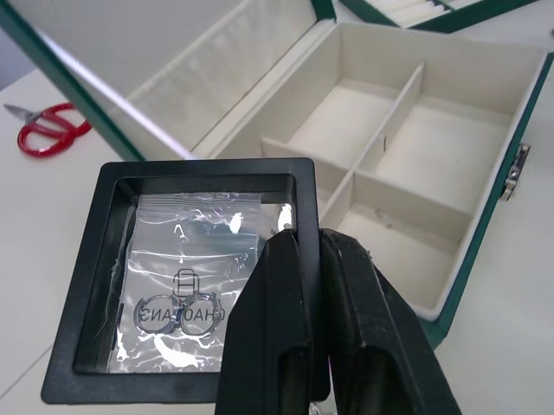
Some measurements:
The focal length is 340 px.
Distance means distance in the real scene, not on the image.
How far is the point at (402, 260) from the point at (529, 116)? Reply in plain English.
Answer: Roughly 12.5 cm in a straight line.
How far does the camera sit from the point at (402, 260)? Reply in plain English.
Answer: The point at (402, 260) sits about 22.7 cm away.
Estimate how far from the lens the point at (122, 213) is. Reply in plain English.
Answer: It's about 10.8 cm away.
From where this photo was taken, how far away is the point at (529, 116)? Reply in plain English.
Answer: 21.9 cm or so.
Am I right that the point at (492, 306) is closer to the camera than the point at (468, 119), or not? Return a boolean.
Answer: true
